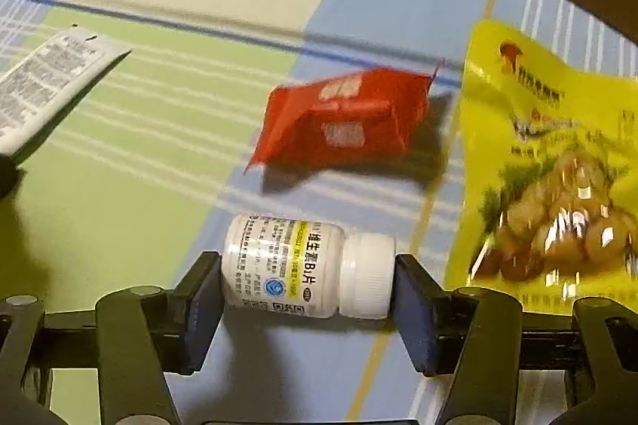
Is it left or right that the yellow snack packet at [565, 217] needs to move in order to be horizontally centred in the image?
left
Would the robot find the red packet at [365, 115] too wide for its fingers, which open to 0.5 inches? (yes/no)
yes
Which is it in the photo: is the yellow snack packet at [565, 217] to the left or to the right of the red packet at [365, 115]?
right
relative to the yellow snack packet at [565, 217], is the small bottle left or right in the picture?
left
